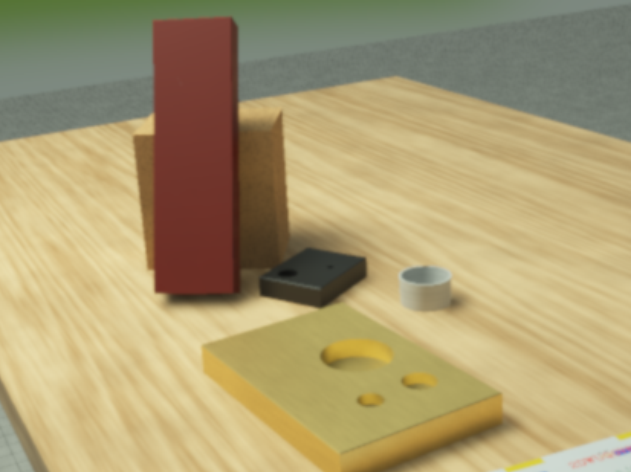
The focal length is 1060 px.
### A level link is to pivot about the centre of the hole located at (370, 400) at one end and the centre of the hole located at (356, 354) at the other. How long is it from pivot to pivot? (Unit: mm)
51 millimetres.

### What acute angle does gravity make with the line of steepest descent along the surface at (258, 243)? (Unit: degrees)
0 deg.

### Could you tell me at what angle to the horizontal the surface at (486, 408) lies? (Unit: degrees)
89 deg.

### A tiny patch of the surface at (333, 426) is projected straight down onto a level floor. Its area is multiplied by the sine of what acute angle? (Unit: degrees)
90 deg.

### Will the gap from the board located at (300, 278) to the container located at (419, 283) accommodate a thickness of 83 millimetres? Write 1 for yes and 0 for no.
0

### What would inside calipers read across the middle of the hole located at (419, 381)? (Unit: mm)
19 millimetres.

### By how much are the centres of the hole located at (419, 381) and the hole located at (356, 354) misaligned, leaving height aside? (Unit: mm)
45 millimetres.

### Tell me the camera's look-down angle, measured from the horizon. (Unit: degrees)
20 deg.

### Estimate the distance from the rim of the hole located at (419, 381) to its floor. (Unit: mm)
6 millimetres.

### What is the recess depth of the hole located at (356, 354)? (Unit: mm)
11 millimetres.

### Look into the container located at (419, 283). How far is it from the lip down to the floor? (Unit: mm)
16 millimetres.

